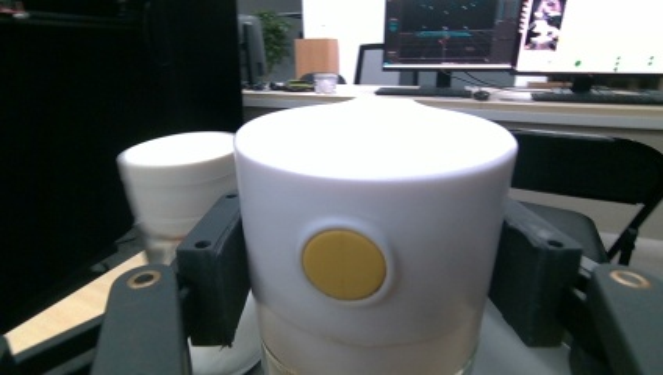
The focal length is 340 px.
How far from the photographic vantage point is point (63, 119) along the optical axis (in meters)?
1.194

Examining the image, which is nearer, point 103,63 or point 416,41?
point 103,63

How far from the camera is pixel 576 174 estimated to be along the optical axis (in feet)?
2.606

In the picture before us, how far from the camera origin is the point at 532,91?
1534 millimetres

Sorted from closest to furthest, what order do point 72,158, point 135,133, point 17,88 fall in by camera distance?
point 17,88, point 72,158, point 135,133

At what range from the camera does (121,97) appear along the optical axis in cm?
142.2

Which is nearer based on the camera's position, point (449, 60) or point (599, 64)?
point (599, 64)

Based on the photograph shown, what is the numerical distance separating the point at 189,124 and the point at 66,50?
485mm

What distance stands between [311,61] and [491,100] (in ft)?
9.127

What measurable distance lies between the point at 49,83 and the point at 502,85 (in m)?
1.904

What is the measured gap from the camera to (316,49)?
3.773 meters

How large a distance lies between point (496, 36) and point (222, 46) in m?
1.185

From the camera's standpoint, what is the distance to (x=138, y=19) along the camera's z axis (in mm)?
1366

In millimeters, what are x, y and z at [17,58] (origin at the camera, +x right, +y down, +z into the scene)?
(-958, -396, 1039)

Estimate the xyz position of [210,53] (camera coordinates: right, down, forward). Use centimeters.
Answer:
(-49.5, -55.1, 139.6)

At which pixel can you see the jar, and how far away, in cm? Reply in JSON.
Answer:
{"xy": [179, 188], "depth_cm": 17.4}

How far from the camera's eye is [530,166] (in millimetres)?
841

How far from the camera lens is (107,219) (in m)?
1.420
